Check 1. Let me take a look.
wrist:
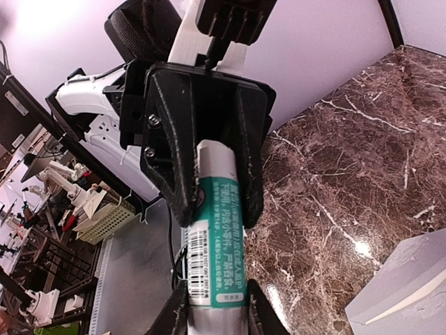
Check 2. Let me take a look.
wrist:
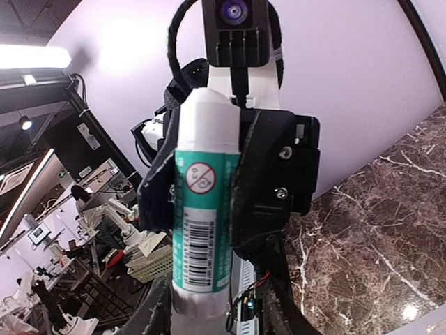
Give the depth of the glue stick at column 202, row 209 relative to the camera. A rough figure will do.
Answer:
About 8 centimeters
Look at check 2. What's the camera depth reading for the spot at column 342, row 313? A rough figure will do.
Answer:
About 30 centimeters
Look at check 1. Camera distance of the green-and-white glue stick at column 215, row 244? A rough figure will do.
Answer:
About 8 centimeters
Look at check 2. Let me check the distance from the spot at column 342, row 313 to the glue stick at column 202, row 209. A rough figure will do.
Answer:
About 38 centimeters
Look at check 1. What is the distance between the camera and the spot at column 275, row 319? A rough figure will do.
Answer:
About 6 centimeters
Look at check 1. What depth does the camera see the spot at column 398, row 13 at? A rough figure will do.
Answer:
About 47 centimeters
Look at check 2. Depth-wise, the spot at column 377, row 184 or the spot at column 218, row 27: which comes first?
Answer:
The spot at column 218, row 27
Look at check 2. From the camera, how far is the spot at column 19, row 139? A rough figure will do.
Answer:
About 309 centimeters
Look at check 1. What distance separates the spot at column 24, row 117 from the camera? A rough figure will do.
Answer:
About 61 centimeters
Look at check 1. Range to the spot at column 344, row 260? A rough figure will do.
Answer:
About 30 centimeters
